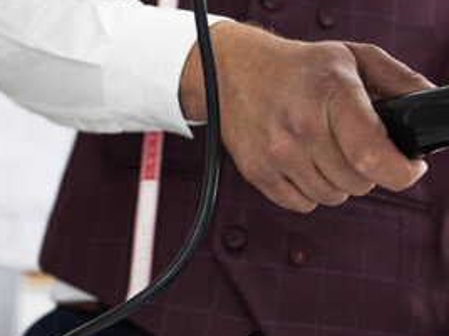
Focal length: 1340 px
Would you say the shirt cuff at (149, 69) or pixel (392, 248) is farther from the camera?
pixel (392, 248)

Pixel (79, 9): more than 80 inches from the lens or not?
no

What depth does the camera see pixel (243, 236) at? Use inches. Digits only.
39.4

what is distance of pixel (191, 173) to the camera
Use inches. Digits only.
39.9

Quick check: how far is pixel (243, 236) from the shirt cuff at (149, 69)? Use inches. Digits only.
6.7

